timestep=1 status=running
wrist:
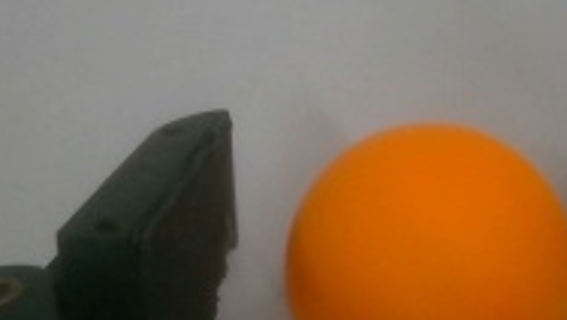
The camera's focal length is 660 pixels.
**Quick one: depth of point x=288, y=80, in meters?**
0.135

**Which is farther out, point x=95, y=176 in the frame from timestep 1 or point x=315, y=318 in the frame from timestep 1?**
point x=95, y=176 in the frame from timestep 1

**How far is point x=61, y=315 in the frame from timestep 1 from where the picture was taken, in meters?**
0.069

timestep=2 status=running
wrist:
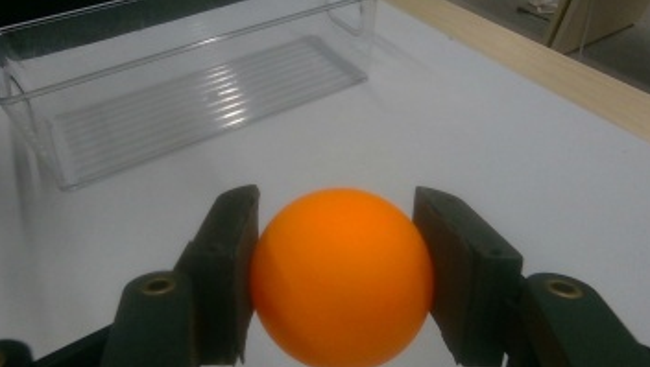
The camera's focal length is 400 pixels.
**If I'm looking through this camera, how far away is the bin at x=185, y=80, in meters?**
0.260

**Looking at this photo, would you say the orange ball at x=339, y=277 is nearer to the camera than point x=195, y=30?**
Yes.

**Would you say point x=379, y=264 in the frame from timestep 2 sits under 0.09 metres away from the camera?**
Yes.

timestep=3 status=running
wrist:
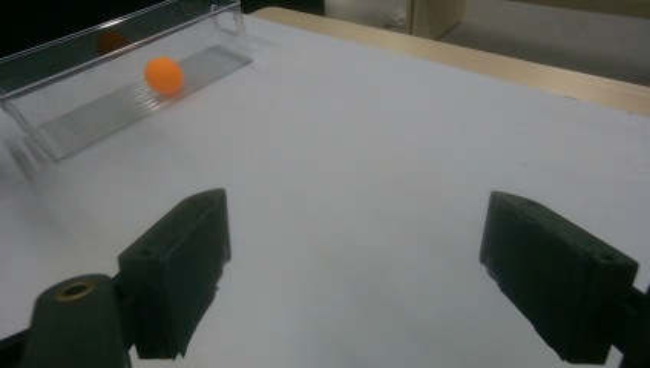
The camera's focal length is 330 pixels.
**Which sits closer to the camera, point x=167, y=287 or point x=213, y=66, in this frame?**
point x=167, y=287

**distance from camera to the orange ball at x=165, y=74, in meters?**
0.365

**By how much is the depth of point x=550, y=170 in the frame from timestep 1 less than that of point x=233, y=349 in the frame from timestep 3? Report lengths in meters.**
0.067

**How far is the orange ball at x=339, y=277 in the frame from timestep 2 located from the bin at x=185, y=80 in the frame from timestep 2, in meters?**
0.228

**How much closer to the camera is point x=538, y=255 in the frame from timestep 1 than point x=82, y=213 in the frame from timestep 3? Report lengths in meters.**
0.190

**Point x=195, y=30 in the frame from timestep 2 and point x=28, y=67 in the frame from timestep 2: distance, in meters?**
0.126

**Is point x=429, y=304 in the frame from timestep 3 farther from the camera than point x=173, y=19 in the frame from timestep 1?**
Yes.

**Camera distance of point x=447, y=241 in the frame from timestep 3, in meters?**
0.222

